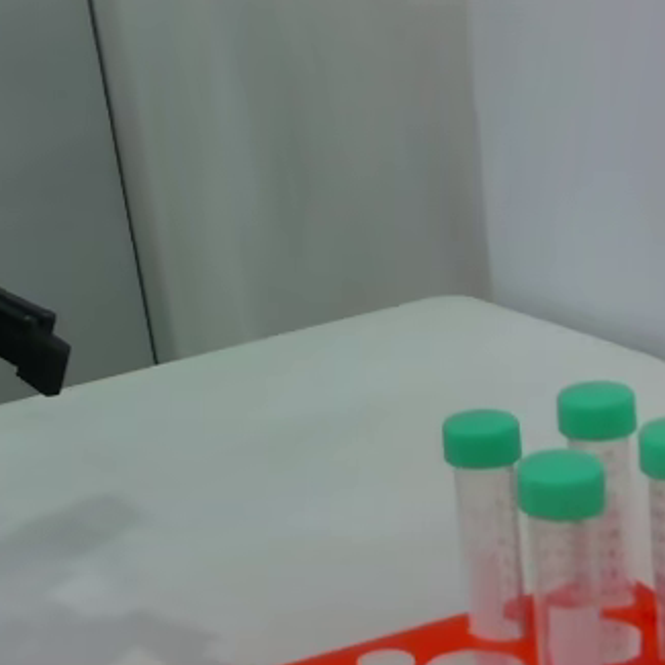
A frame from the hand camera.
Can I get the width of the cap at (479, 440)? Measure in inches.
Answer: Roughly 0.7 in
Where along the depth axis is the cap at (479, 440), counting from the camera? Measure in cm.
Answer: Roughly 30.8 cm
